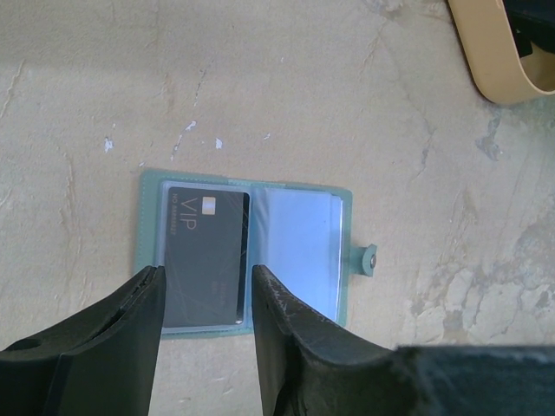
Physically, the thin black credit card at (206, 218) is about 0.084 m in length.
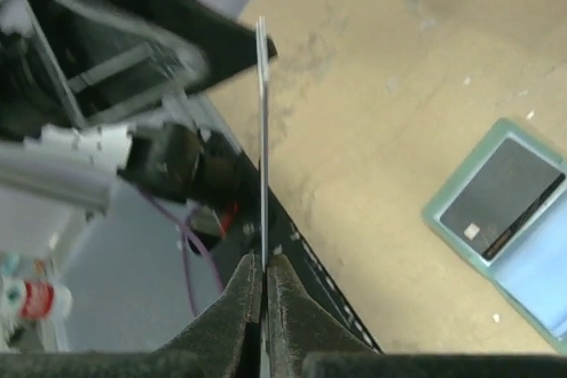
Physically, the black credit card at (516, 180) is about 0.084 m in length.
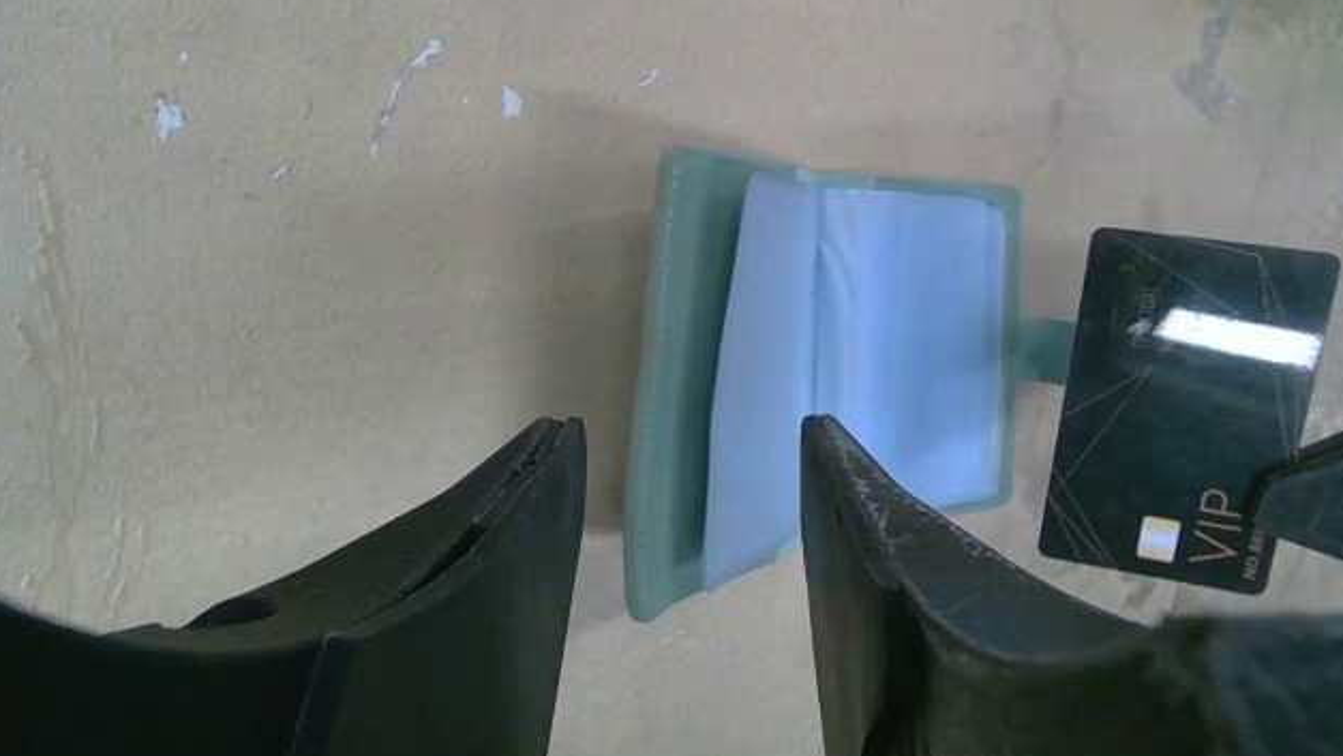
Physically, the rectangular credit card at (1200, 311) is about 0.082 m in length.
